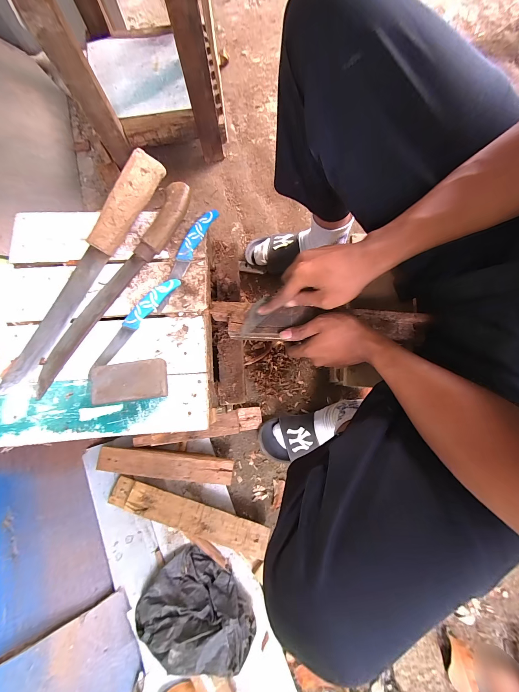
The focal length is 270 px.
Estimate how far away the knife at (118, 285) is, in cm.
37.6
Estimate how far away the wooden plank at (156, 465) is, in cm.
60.6
